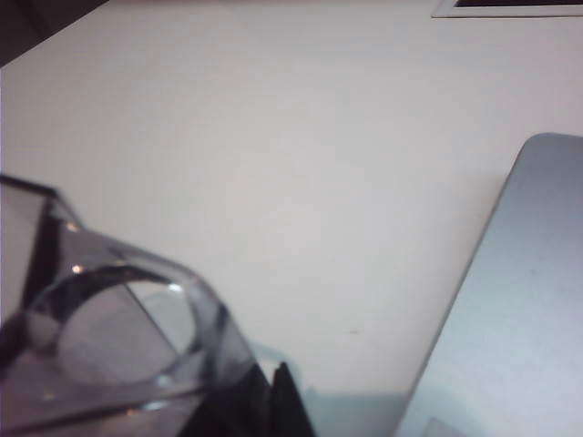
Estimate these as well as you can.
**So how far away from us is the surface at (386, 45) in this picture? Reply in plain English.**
From the viewpoint of this photo, the surface at (386, 45) is 307 mm away.

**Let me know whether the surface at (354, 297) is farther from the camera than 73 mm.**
yes

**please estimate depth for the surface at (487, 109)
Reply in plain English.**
Relative to the camera, the surface at (487, 109) sits at a depth of 229 mm.

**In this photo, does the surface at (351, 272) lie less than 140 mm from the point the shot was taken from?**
no

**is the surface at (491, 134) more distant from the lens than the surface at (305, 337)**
yes

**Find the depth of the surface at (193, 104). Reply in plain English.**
In camera coordinates, the surface at (193, 104) has a depth of 325 mm.

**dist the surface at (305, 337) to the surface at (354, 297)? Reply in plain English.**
Going straight from the surface at (305, 337) to the surface at (354, 297) covers 26 mm.

